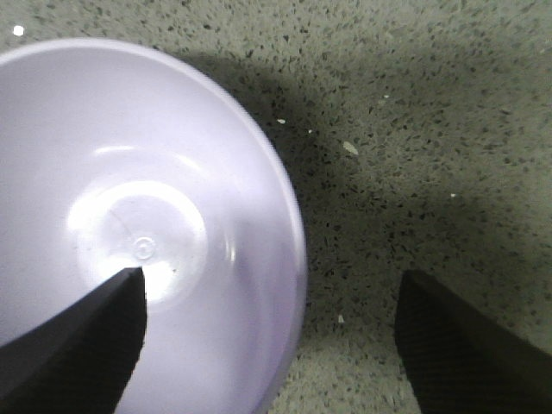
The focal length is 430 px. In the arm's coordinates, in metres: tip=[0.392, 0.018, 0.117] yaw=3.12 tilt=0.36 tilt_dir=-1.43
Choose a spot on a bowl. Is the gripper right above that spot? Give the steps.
Bowl: at (134, 166)
Going straight down, the gripper lands at: (275, 296)
Error right in the picture: about -0.057 m
Error up in the picture: about 0.040 m
Picture right, in the arm's axes = (cos(yaw), sin(yaw)) = (cos(3.12), sin(3.12)) = (-1.000, 0.022)
Picture up, in the arm's axes = (-sin(yaw), cos(yaw)) = (-0.022, -1.000)
Move = error right * picture right + error up * picture up = -0.057 * (-1.000, 0.022) + 0.040 * (-0.022, -1.000) = (0.056, -0.041) m
Goal = tip + move = (0.392, 0.018) + (0.056, -0.041) = (0.448, -0.023) m
Length of the move = sqrt(0.056^2 + (-0.041)^2) = 0.069 m
Lined up (within 0.02 m)? 0.069 >= 0.02, so no
